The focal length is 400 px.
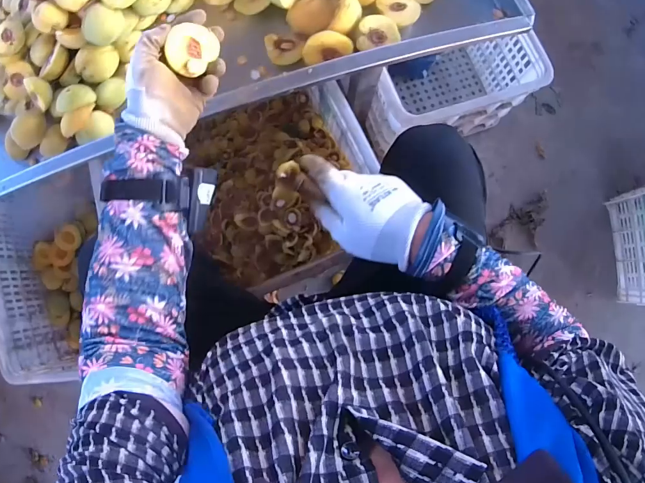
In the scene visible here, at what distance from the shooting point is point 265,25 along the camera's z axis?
495mm

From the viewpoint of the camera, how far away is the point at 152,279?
1.062 ft

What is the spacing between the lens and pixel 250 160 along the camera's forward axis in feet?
2.292

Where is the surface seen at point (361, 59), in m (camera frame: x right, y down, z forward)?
(0.053, -0.212, 0.431)

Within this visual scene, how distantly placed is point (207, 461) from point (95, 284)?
0.190 meters

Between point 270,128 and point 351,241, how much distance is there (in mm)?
451

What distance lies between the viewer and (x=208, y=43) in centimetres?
34.8

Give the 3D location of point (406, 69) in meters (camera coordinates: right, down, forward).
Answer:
(0.209, -0.389, 0.846)

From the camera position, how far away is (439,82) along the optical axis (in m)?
0.846

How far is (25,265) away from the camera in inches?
28.02

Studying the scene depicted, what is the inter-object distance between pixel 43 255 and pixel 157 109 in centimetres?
63.6

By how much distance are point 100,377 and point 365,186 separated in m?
0.294

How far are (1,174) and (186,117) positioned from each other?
15.26 inches

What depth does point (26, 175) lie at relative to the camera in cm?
42.5

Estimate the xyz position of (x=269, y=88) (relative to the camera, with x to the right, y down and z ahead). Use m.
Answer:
(-0.058, -0.176, 0.427)

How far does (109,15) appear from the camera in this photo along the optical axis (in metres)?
0.393

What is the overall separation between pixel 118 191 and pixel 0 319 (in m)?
0.574

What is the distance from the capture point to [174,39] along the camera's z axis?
32.7 cm
